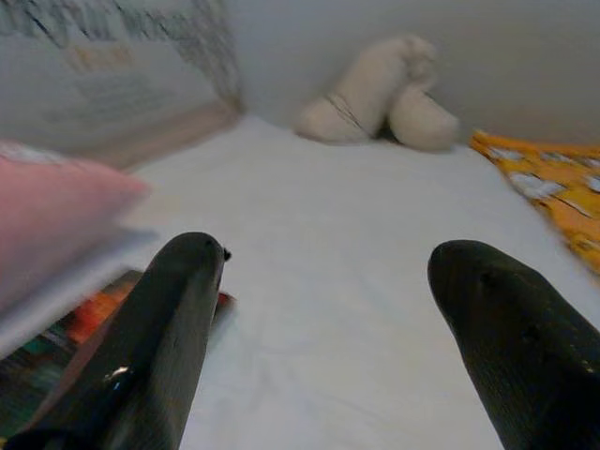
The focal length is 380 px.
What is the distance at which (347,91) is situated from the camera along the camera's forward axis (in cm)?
105.3

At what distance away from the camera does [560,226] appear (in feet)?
2.036

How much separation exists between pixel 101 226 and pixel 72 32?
1.500 ft

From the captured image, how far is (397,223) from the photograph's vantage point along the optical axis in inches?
24.45

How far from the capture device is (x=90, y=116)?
71.4 centimetres

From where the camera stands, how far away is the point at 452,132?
100.0 centimetres

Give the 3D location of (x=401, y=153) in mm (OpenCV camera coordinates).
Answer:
(270, -180, 986)

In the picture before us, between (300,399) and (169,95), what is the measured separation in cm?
83.6

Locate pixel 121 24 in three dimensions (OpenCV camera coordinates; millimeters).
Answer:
(-368, -413, 791)

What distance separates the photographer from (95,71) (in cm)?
72.4

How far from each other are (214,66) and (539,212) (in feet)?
3.084

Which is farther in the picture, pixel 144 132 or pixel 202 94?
pixel 202 94

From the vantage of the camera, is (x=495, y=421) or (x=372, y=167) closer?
(x=495, y=421)

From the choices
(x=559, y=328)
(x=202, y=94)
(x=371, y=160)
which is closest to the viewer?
(x=559, y=328)

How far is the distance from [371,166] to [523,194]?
0.316 metres

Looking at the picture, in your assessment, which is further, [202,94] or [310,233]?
[202,94]

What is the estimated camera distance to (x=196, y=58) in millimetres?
1048

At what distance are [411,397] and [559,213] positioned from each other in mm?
532

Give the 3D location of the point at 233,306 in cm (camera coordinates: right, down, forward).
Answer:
(-6.9, 9.0, 41.0)

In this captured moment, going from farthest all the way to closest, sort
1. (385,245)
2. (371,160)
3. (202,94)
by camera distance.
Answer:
(202,94) > (371,160) > (385,245)

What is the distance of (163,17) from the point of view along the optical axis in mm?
920

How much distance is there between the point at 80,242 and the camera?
0.416 meters

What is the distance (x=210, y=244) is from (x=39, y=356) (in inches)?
12.49
